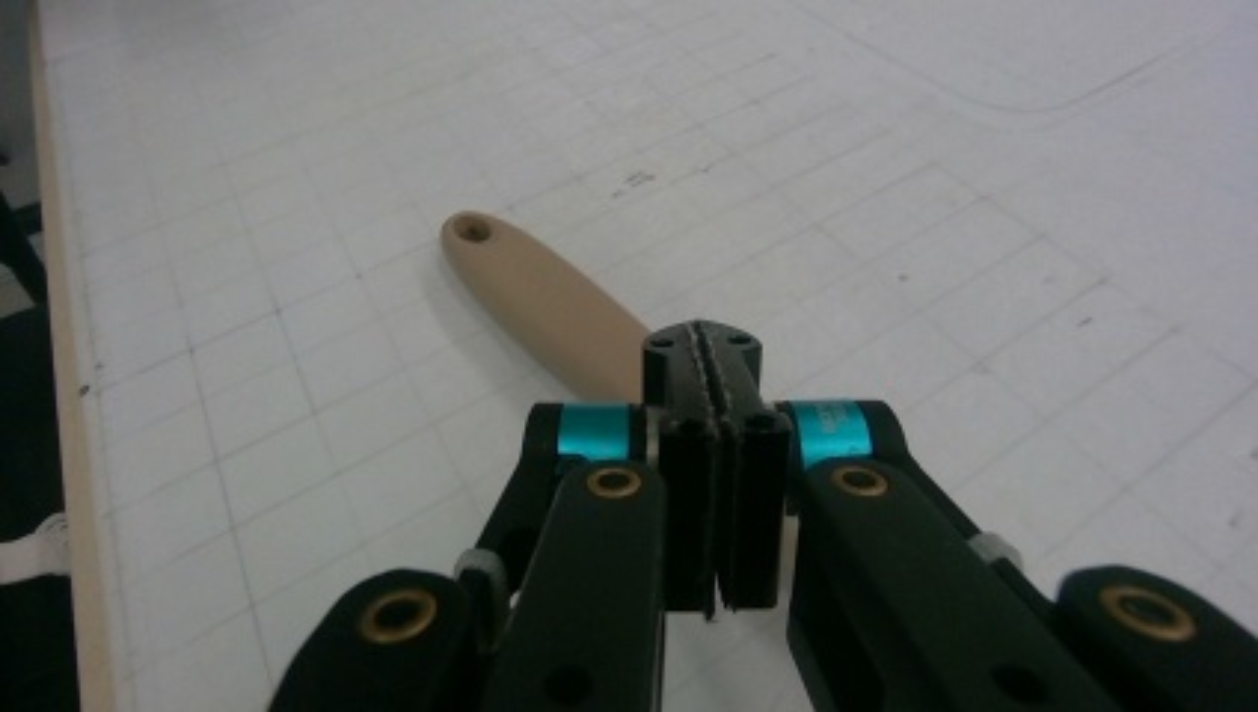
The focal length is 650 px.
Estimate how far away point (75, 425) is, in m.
0.161
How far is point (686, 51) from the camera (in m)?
0.244
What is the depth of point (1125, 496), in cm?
13.4
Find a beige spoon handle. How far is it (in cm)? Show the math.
Location: (580, 333)
Edges: (517, 339), (575, 271)
Size in pixels = √((575 − 517)² + (339 − 271)²) = 89 px
Real size ≈ 2.3 cm
Depth = focal length × real size ÷ size in pixels = 650 × 2.3 ÷ 89 = 16.8 cm
